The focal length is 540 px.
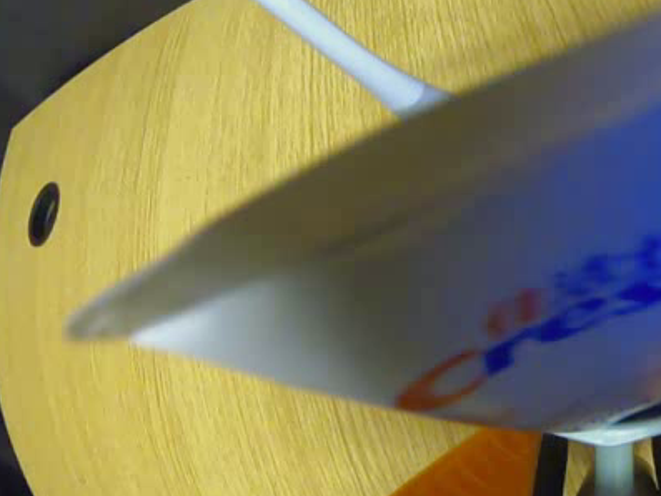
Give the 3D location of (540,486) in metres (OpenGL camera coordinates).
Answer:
(0.035, -0.056, -0.093)

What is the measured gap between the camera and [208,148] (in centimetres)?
35.1

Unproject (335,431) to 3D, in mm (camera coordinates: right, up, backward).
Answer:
(-6, -105, -263)

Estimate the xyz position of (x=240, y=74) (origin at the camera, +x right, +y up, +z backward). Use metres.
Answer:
(-0.070, 0.126, -0.349)

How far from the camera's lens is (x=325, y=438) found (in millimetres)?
266

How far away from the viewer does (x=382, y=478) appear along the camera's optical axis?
0.804 ft

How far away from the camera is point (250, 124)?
33.4 cm

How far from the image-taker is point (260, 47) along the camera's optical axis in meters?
0.344

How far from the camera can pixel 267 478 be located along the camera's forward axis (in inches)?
11.18

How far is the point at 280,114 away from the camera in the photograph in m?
0.322

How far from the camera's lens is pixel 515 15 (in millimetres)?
256

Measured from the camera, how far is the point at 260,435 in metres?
0.290
